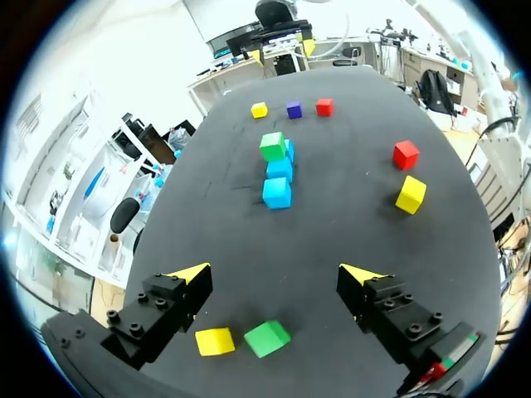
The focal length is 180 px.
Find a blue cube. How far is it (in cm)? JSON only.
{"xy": [275, 194], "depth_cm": 22.0}
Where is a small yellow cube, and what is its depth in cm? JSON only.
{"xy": [259, 109], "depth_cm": 39.7}
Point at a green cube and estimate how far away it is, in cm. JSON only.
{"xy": [271, 145], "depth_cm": 23.2}
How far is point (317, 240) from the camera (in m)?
0.198
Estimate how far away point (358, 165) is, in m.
0.239
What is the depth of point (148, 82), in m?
1.498
